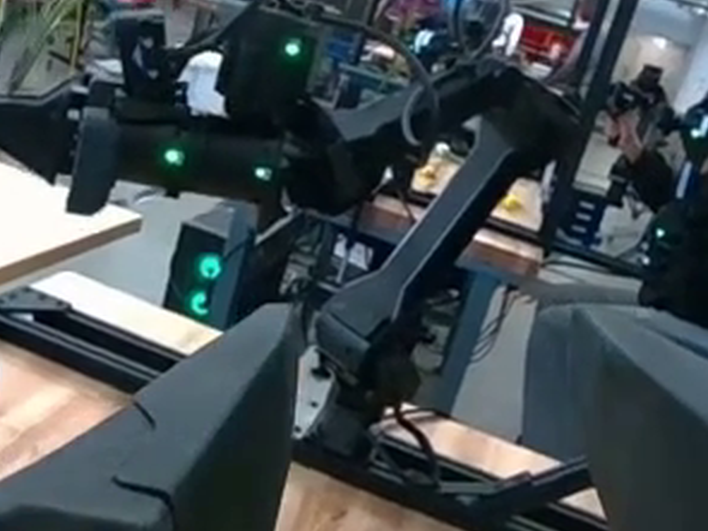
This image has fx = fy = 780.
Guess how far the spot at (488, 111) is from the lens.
64.4 cm
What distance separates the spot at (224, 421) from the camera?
7.1 cm
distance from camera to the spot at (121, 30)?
43.8 cm
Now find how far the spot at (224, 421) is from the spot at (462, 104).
56.9 cm
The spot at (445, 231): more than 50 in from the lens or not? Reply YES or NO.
NO
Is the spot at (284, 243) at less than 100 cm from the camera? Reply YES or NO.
NO
